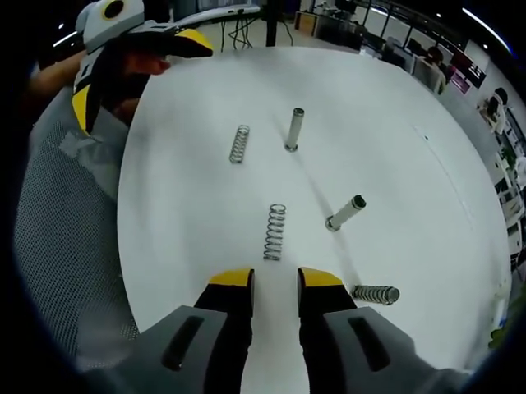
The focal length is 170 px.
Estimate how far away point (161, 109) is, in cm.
24.8
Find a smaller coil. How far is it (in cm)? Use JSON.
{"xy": [379, 295], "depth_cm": 9.7}
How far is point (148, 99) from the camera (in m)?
0.27
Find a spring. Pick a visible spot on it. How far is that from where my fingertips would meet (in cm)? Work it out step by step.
Where the fingertips would meet: at (274, 273), depth ≈ 12.5 cm
Spring: at (276, 215), depth ≈ 17.1 cm
Ahead = object depth − fingertip depth = 17.1 − 12.5 = 4.6 cm
Right of the fingertips ≈ 0.3 cm
Down from the fingertips ≈ -4.1 cm
Straight-line distance = √(ahead² + right² + down²) = √(4.6² + 0.3² + (-4.1)²) = 6.2 cm
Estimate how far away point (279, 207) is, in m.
0.18
